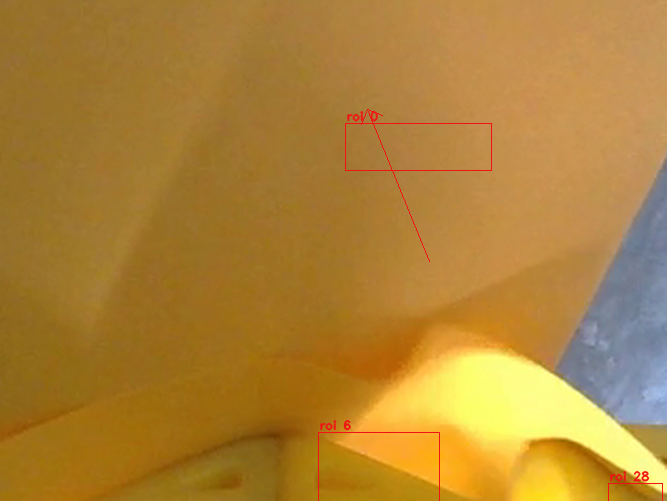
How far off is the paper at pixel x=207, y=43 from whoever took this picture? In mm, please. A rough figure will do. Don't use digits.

Fifty-seven millimetres.

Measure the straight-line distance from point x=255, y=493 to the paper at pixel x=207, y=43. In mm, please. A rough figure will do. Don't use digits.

Forty-two millimetres.

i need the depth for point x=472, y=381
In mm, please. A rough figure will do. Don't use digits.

One hundred seven millimetres.

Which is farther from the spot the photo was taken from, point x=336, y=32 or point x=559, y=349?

Point x=559, y=349.

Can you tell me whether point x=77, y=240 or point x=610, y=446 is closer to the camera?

Point x=77, y=240.

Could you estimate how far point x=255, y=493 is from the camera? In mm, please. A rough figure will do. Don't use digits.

Seventy-eight millimetres.

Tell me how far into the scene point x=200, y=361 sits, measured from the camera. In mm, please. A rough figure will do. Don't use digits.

Seventy-seven millimetres.

